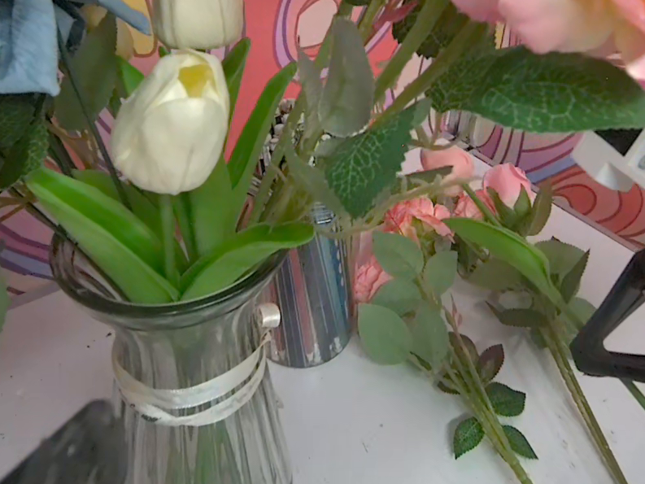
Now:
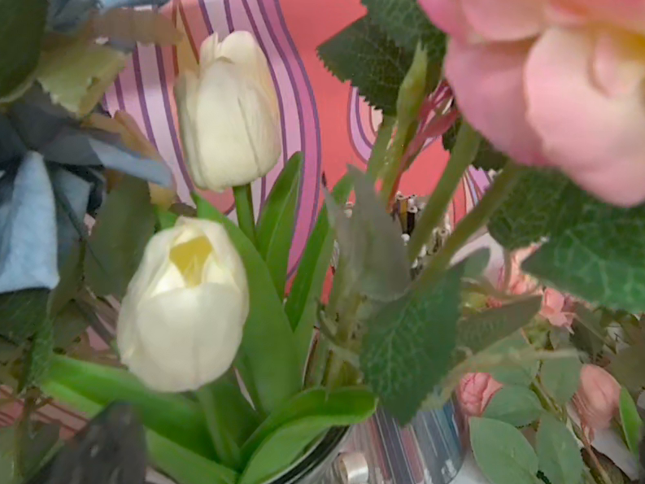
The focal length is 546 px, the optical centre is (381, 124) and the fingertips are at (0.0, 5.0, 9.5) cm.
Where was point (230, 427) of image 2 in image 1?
[178, 250]
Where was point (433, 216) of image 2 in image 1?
[388, 79]
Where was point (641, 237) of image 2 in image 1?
[541, 91]
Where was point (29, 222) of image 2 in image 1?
[34, 35]
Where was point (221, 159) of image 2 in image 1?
[193, 21]
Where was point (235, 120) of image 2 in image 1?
out of view
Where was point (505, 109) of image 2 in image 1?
out of view
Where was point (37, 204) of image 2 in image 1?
[42, 21]
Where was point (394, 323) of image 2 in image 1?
[354, 146]
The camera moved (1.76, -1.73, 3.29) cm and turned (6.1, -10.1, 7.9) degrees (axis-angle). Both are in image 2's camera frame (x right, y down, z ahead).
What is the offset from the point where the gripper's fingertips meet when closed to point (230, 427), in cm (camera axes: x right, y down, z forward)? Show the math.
In image 1: (178, 250)
Lens distortion: small, but non-square pixels can throw off triangulation
Estimated depth ~ 17.7 cm
Right of the camera ~ -4.9 cm
Down from the camera ~ 9.2 cm
From the fingertips = (right, down, depth) - fingertips = (-4.9, 9.2, 17.7) - (0.0, 5.0, 9.5) = (-4.9, 4.2, 8.2) cm
Between the fingers? no
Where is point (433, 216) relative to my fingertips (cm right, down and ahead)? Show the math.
In image 1: (388, 79)
Lens distortion: small, but non-square pixels can throw off triangulation
Estimated depth ~ 11.3 cm
Right of the camera = (x - centre x) * depth / focal length = (433 - 381) * 11.3 / 546 = 1.1 cm
Down from the camera = (y - centre y) * depth / focal length = (216 - 124) * 11.3 / 546 = 1.9 cm
From the fingertips = (right, down, depth) - fingertips = (1.1, 1.9, 11.3) - (0.0, 5.0, 9.5) = (1.1, -3.1, 1.8) cm
Between the fingers? no
